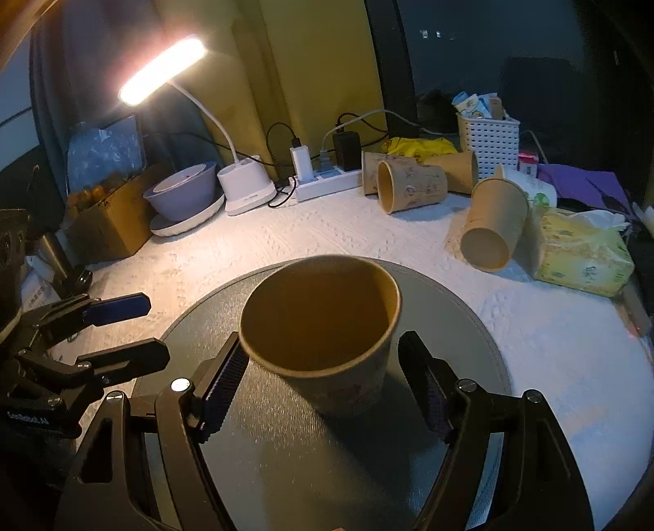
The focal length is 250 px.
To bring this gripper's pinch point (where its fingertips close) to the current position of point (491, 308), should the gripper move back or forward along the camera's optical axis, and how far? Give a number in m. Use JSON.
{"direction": "forward", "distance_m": 0.047}

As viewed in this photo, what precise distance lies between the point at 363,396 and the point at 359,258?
0.069 meters

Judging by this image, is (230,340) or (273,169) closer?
(230,340)

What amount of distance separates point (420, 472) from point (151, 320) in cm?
30.7

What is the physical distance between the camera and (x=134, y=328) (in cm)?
24.1

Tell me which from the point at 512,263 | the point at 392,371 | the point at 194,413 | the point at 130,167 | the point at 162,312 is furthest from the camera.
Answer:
the point at 130,167

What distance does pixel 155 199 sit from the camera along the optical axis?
1.235ft

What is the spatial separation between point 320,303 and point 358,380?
5.7 cm

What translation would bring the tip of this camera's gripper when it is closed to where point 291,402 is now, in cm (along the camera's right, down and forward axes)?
(-2.4, 5.6, 2.5)

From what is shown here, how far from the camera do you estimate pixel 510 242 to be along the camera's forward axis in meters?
0.176

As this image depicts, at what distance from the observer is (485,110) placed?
28.6cm

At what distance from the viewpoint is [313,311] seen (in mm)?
144

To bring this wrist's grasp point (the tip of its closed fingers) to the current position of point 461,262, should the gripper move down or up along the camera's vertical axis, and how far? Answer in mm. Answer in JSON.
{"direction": "up", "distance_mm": 42}

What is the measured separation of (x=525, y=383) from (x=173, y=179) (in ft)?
2.072

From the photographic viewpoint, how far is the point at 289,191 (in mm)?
450

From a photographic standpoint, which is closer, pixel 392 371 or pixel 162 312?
pixel 392 371

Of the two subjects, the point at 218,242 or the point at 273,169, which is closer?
the point at 218,242

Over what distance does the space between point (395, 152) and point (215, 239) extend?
1.063 ft

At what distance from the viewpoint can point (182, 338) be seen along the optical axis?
21.6cm

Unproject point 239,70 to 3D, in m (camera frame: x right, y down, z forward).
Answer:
(-0.146, -0.337, 0.317)

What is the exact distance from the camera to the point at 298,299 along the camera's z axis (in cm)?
13.8

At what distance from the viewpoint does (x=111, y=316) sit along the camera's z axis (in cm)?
13.6

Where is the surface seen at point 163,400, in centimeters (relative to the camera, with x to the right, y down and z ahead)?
(-5.2, 4.3, 6.0)

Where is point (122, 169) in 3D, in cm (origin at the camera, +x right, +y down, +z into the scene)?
(-43.9, -21.2, 38.3)

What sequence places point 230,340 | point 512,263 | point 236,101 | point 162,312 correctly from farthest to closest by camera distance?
point 236,101 → point 162,312 → point 512,263 → point 230,340

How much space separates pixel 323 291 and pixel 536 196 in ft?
0.903

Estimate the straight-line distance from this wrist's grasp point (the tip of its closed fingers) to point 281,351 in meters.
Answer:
0.026
